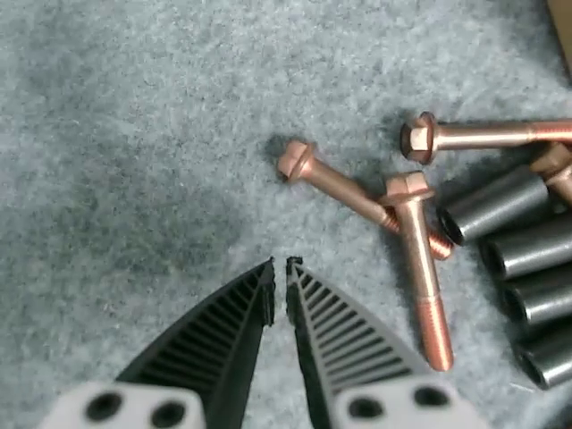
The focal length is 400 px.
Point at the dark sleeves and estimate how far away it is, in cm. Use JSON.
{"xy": [497, 204], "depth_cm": 14.0}
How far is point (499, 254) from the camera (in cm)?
14.1
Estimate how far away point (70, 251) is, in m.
0.161
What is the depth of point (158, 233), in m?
0.159
